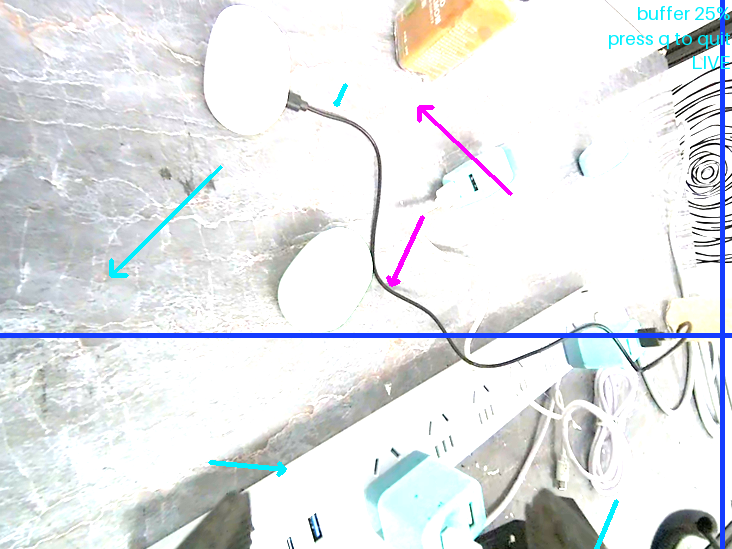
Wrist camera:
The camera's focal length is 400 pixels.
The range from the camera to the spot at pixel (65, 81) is 188 millimetres.
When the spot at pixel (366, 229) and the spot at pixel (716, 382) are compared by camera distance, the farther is the spot at pixel (716, 382).
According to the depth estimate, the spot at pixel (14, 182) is 174 millimetres from the camera.
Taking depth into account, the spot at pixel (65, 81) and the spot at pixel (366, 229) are 167 millimetres apart.
